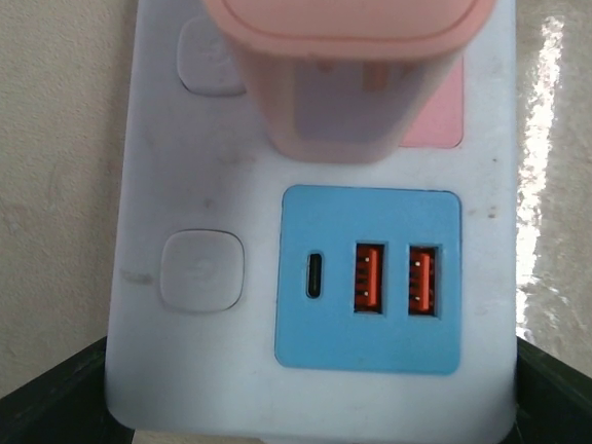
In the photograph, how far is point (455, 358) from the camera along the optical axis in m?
0.074

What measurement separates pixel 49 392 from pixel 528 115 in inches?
4.96

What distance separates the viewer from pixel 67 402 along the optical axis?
0.222 feet

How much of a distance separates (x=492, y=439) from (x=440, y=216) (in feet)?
0.140

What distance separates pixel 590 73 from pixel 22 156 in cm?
16.1

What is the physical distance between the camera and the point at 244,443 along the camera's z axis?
0.349 feet

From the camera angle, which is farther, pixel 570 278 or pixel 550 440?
pixel 570 278

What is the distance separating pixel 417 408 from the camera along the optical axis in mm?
74

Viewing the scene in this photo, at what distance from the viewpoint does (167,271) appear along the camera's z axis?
0.256 feet

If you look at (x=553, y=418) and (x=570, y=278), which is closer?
(x=553, y=418)

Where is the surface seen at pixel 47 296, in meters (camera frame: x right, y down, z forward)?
(-0.068, 0.020, 0.111)

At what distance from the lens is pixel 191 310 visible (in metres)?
0.077

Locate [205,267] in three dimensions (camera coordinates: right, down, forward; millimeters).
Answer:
(-17, 9, 78)

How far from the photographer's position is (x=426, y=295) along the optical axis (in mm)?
76

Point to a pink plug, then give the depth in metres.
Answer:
(349, 59), 0.044 metres

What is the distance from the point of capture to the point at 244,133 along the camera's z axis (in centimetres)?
7.9

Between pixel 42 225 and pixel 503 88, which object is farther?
pixel 42 225
